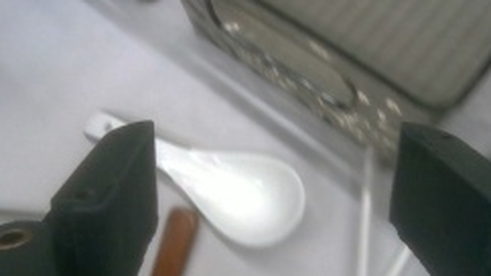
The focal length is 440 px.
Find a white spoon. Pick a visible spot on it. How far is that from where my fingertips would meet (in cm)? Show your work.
Where the fingertips would meet: at (269, 147), depth ≈ 11.2 cm
White spoon: at (242, 187), depth ≈ 21.5 cm
Forward = object depth − fingertip depth = 21.5 − 11.2 = 10.3 cm
Right of the fingertips ≈ -0.5 cm
Down from the fingertips ≈ 2.5 cm
Total distance = √(forward² + right² + down²) = √(10.3² + (-0.5)² + 2.5²) = 10.6 cm
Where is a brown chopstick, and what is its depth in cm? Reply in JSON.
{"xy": [183, 220], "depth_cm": 21.7}
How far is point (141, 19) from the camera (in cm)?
27.9
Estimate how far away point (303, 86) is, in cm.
21.4
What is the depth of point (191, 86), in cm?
25.3
